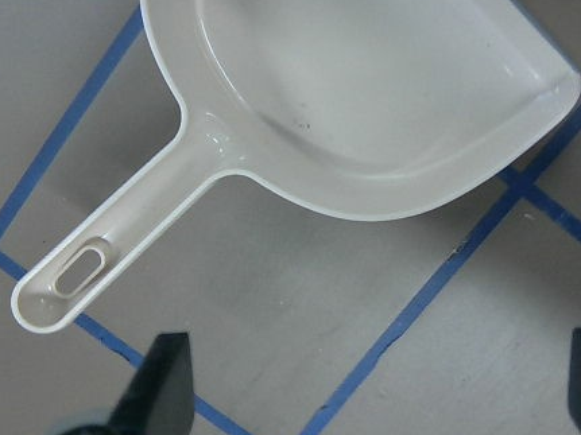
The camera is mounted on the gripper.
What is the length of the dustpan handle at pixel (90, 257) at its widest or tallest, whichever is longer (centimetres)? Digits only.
13.6
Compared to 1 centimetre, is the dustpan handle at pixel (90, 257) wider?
yes
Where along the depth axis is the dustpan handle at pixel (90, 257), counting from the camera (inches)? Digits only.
12.5
